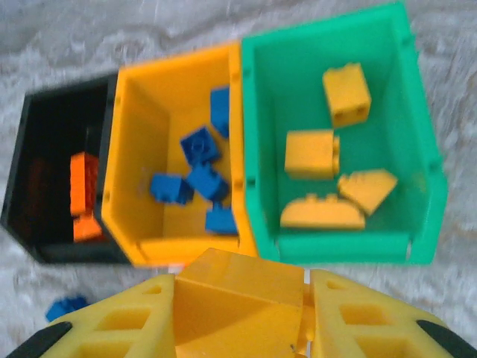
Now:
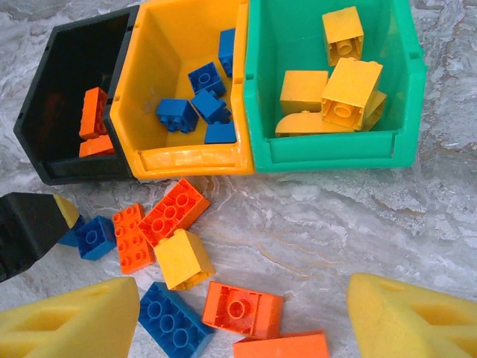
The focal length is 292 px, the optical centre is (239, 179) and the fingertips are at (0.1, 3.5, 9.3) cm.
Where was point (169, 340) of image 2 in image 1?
out of view
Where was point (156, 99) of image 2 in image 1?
[148, 174]
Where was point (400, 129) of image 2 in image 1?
[418, 234]
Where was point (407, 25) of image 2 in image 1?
[423, 122]
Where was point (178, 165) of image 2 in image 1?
[180, 254]
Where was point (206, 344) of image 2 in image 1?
out of view
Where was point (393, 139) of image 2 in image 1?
[409, 242]
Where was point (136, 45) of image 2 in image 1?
[120, 127]
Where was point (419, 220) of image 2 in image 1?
[436, 311]
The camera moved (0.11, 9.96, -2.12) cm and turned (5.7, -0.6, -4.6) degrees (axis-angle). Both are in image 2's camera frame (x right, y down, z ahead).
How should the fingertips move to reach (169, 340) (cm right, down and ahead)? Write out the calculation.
In image 1: out of view, so can't triangulate
Depth by eye ≈ 23.1 cm
Right of the camera ≈ -5.6 cm
Down from the camera ≈ 12.9 cm
Offset = (right, down, depth) - fingertips = (-5.6, 12.9, 23.1) - (0.1, 3.5, 9.3) = (-5.7, 9.4, 13.8) cm
Between the fingers? no
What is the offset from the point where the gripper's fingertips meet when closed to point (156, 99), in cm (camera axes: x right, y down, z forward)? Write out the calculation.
In image 1: (148, 174)
Lens distortion: small
Without the rotation = (148, 174) rotated by (-5.7, 0.6, 4.6) degrees = (151, 196)
Disparity in y = 196 - 99 = 97 px
Pixels from centre = 196 - 179 = 17 px
Depth = (focal length · move down - pixels from centre · move ahead) / disparity = (292 · 9.96 - 17 · (-2.12)) / 97 = (2908.32 - (-36.04)) / 97 = 2944.36 / 97 = 30.4 cm
Right of the camera = (x - centre x) · depth / focal length = (156 - 239) · 30.4 / 292 = -8.6 cm
Down from the camera = (y - centre y) · depth / focal length = (99 - 179) · 30.4 / 292 = -8.3 cm
Offset = (right, down, depth) - fingertips = (-8.6, -8.3, 30.4) - (0.1, 3.5, 9.3) = (-8.7, -11.8, 21.1) cm
Between the fingers? no
